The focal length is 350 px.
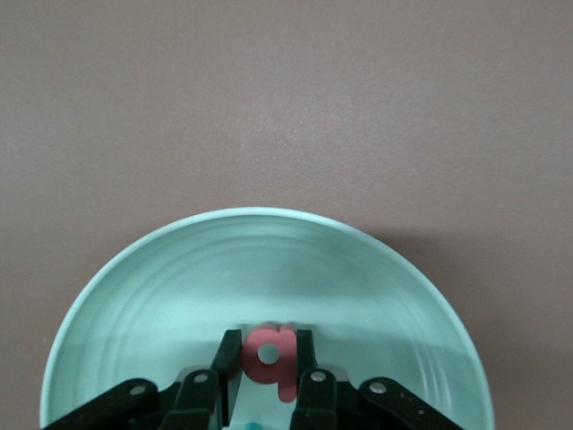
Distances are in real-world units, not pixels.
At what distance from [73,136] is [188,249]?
0.283ft

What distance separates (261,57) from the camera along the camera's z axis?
166 mm

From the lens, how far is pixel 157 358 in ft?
0.567

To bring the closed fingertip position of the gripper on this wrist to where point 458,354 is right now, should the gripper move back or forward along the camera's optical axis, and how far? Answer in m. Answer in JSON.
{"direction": "back", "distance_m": 0.019}

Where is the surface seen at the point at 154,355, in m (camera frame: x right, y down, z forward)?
(-0.068, 0.068, 0.173)

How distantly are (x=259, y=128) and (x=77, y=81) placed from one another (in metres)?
0.096

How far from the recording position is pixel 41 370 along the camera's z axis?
0.185 meters

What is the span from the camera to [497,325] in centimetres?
16.6

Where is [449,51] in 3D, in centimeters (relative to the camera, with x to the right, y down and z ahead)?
(7.5, -7.8, 16.0)

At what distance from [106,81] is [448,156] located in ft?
0.563

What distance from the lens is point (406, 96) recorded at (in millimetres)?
163

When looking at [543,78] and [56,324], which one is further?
[56,324]

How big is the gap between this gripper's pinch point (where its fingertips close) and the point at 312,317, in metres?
0.026

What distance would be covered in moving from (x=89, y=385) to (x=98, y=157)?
11.2 cm

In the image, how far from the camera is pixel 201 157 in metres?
0.171

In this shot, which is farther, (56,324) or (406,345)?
(56,324)

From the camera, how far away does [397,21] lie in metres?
0.161

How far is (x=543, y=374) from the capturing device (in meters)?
0.166

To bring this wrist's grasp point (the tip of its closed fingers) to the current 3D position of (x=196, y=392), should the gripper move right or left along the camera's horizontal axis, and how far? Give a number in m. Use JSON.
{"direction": "left", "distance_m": 0.019}

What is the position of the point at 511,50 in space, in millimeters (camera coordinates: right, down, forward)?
(102, -77, 158)

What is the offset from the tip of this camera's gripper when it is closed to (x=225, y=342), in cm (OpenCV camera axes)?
(-1.7, -1.0, -1.7)

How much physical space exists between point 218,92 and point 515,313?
0.587 feet

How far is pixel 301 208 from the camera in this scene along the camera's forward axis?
170 millimetres

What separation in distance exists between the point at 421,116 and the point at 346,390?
0.123 m
